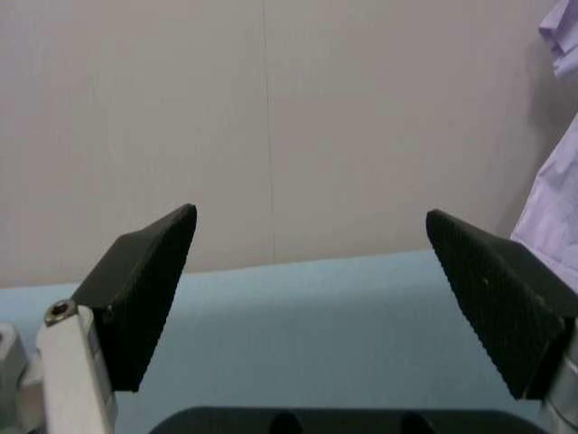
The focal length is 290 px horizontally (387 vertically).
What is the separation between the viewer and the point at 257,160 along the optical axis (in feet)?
2.027

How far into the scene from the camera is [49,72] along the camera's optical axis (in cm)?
54.9

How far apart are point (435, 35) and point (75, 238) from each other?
80.9cm

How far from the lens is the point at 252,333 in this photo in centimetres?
59.7

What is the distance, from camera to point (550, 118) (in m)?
0.630

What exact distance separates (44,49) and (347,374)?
29.87 inches

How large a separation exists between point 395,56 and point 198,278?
0.530m

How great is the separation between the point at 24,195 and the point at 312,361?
63.3cm

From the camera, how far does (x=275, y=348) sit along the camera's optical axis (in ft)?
1.988

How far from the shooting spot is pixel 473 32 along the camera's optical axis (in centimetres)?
59.7

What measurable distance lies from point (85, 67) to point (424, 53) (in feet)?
2.198

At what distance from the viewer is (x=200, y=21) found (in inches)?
21.91

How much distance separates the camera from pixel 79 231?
0.605m

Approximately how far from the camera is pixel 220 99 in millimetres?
587

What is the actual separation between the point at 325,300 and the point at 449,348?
0.922 feet

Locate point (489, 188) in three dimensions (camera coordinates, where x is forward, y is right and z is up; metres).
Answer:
(0.650, 0.455, 0.052)

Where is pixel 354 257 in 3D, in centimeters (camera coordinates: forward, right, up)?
(62.4, 14.6, -6.0)

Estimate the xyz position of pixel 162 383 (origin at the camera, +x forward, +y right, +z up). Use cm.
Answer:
(60.2, -25.6, -25.4)
